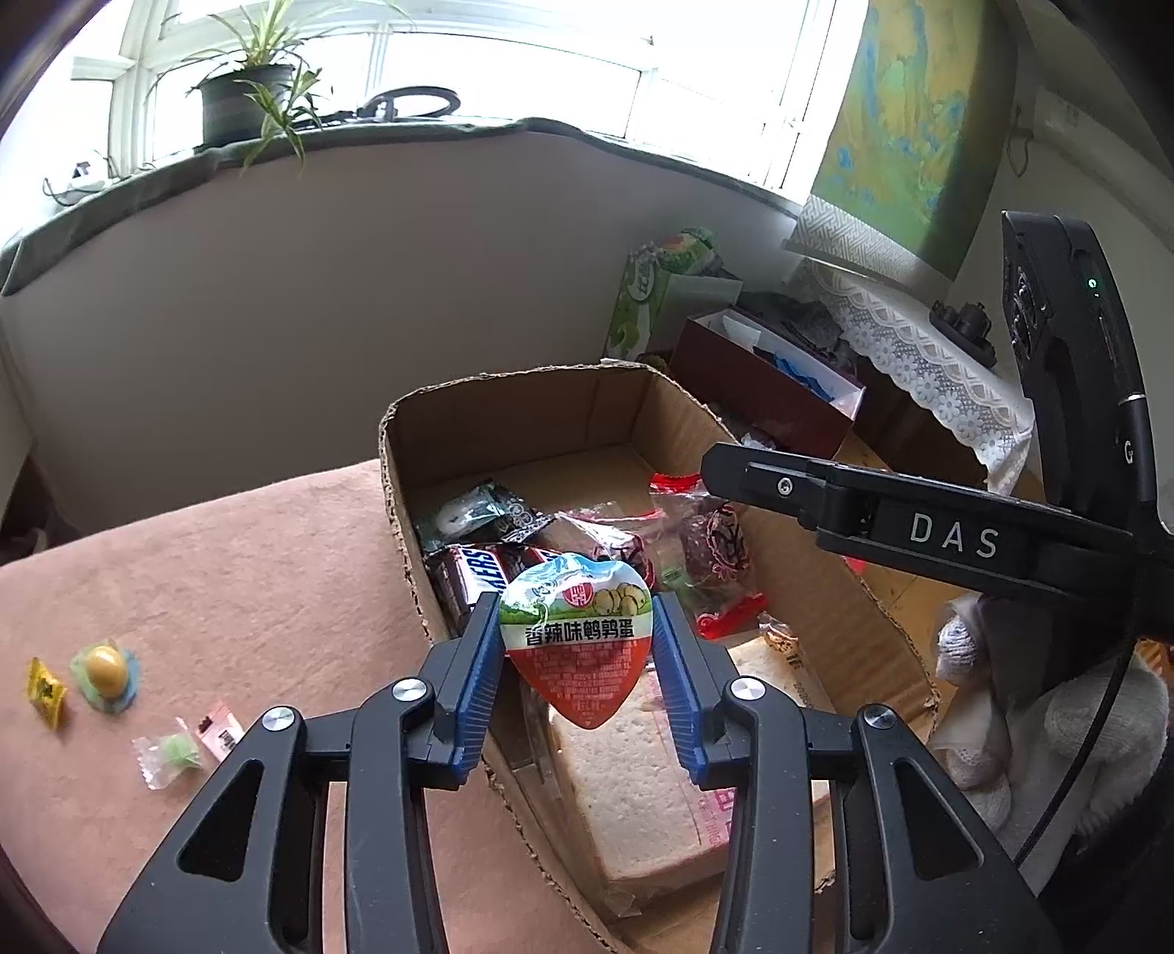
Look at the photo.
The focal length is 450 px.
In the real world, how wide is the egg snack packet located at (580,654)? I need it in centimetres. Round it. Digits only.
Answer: 4
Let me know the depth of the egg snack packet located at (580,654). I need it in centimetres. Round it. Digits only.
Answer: 11
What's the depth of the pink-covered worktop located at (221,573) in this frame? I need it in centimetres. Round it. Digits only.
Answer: 18
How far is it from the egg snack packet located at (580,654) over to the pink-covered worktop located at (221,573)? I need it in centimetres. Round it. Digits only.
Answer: 20
